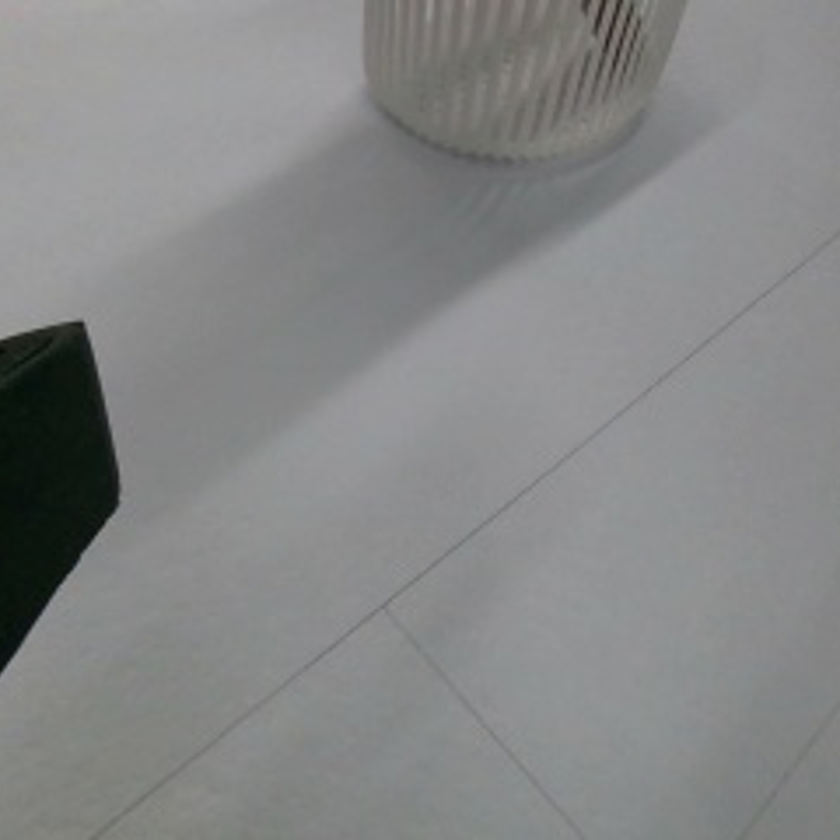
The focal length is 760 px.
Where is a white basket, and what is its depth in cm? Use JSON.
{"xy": [516, 78], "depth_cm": 25.4}
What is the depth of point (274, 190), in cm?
26.7
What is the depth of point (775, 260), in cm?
27.5
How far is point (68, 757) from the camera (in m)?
0.163
